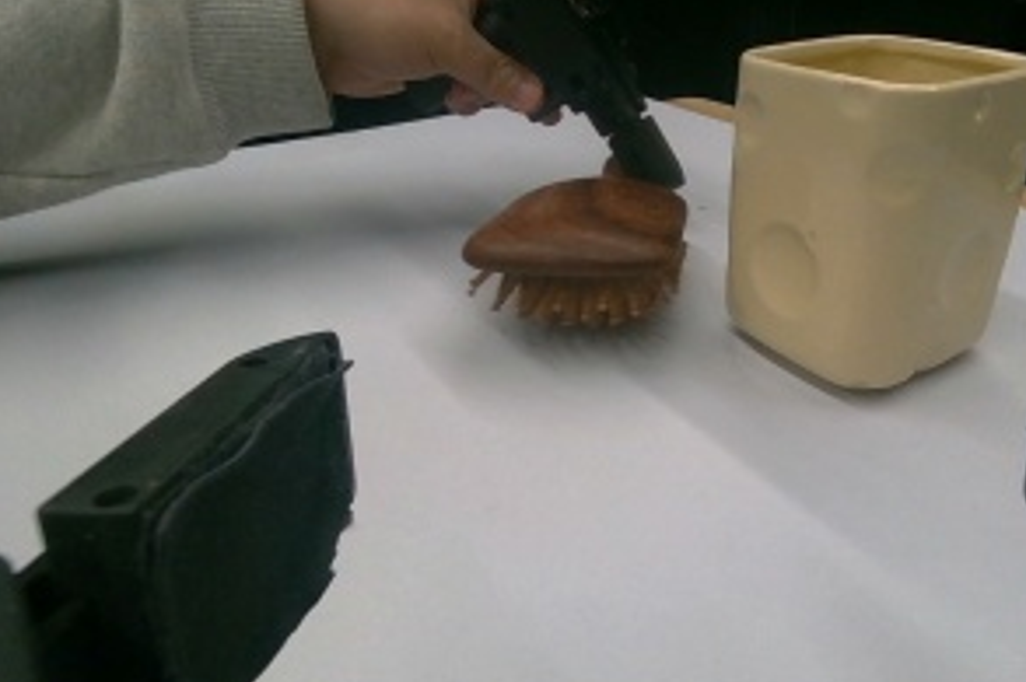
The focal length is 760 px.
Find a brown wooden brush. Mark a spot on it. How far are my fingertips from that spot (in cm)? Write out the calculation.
Where the fingertips would meet: at (682, 358), depth ≈ 11.2 cm
Brown wooden brush: at (579, 246), depth ≈ 28.2 cm
Ahead = object depth - fingertip depth = 28.2 - 11.2 = 17.0 cm
Right of the fingertips ≈ -2.5 cm
Down from the fingertips ≈ -3.2 cm
Distance = √(ahead² + right² + down²) = √(17.0² + (-2.5)² + (-3.2)²) = 17.5 cm
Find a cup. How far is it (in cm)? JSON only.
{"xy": [887, 120], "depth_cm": 22.0}
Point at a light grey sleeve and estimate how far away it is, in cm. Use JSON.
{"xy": [96, 36], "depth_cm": 31.9}
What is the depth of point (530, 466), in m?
0.243
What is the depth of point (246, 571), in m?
0.070
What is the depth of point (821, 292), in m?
0.258
